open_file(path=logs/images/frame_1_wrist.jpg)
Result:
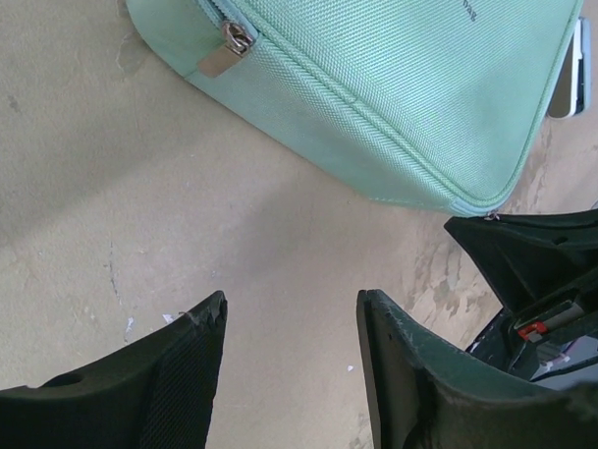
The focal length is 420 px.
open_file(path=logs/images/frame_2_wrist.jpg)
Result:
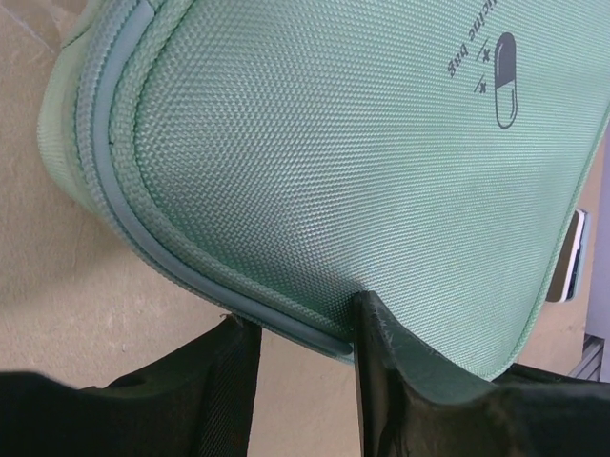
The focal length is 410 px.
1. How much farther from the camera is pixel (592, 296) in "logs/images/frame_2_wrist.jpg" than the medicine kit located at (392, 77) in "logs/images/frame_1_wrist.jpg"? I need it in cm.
39.2 centimetres.
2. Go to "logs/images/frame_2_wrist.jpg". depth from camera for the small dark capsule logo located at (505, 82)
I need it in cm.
16.6 centimetres.
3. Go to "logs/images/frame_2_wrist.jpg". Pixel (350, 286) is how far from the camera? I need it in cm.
14.2 centimetres.
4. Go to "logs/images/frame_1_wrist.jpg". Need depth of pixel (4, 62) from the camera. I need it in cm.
19.9 centimetres.
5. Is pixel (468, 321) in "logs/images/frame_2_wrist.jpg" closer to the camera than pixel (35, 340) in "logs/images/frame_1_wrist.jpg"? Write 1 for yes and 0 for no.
1
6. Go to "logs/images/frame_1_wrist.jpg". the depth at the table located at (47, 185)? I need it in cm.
21.5 centimetres.
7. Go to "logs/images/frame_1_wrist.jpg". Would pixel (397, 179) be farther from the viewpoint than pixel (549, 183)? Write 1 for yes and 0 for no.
0
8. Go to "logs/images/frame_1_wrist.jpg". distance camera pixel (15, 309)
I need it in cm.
21.5 centimetres.
